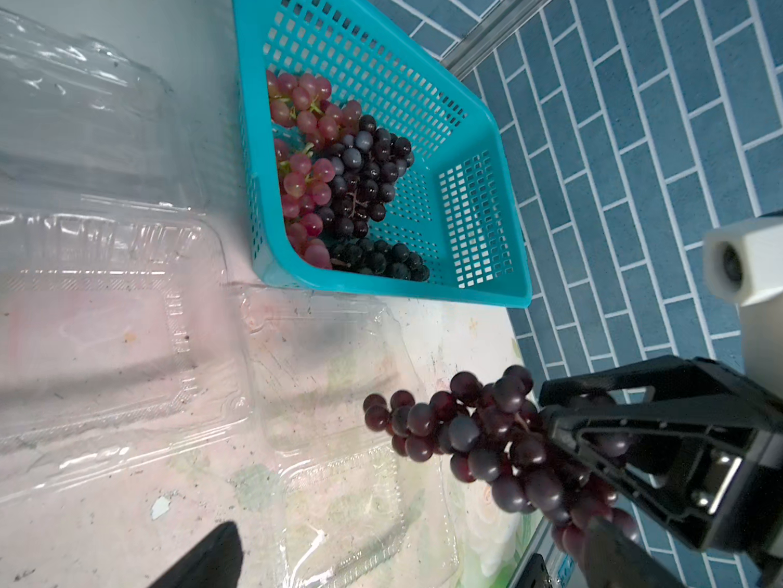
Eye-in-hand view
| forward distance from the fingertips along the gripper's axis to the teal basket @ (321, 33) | 33.8 cm. |
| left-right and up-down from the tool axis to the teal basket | 8.4 cm left, then 16.7 cm up. |
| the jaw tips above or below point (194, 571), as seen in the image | Above. |
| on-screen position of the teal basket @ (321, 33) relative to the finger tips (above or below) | Above. |
